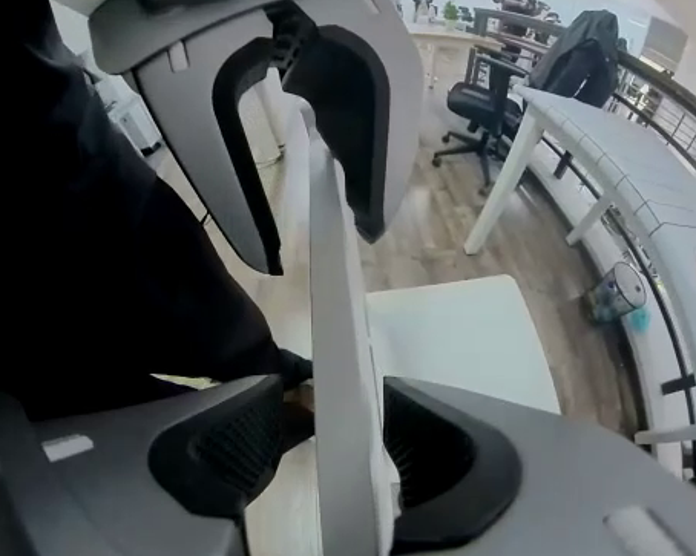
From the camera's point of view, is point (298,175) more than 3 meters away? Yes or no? No
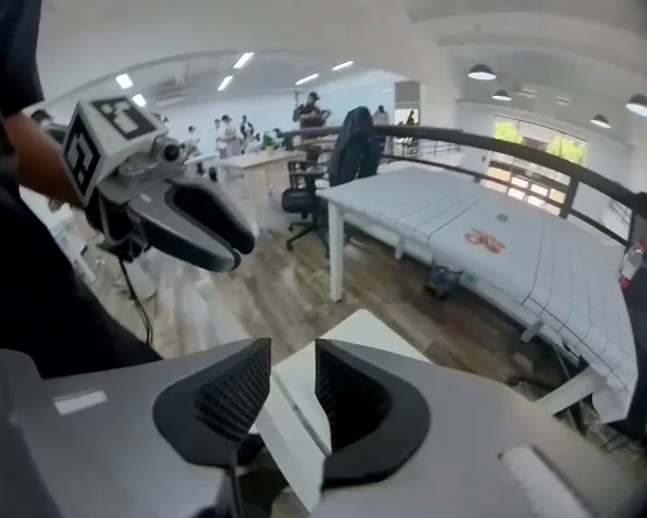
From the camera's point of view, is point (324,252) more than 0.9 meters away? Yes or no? Yes
